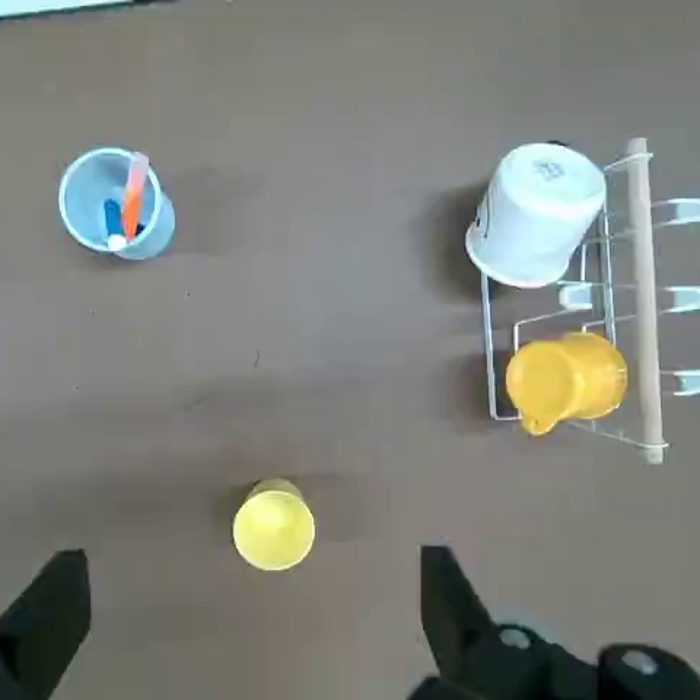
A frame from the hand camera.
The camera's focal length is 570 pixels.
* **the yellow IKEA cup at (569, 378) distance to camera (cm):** 43.6
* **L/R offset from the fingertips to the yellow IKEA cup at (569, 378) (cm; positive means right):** 22.4
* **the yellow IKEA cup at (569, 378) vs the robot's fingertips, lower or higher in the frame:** higher
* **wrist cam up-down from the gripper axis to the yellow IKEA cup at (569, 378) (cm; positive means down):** -0.2
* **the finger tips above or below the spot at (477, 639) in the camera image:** above
